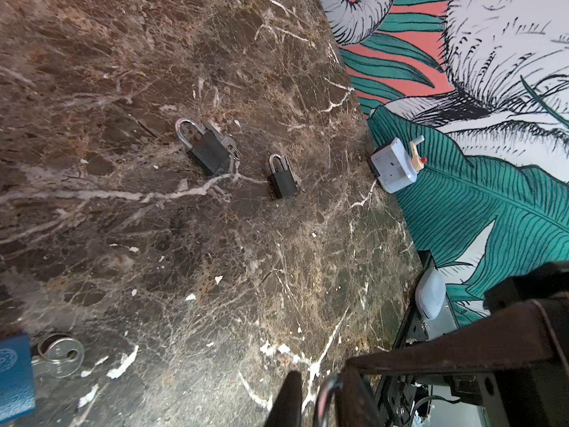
Query: Splitting the photo into two halves along a vertical line through the gripper, is the silver key near column 58, row 360 missing from the right or left part?
Result: Right.
Query: Scanning the photo from left to right, which object comes up first: the small black padlock near column 282, row 179 or the silver key near column 58, row 360?
Result: The silver key.
Query: Looking from the bottom of the picture upward, is the small black padlock near column 282, row 179 seen later than the silver key near column 58, row 360?
Result: Yes.
Query: Suppose the image is a map with north at the top. Is the silver key near column 58, row 360 north of the small black padlock near column 282, row 179?
Result: No.
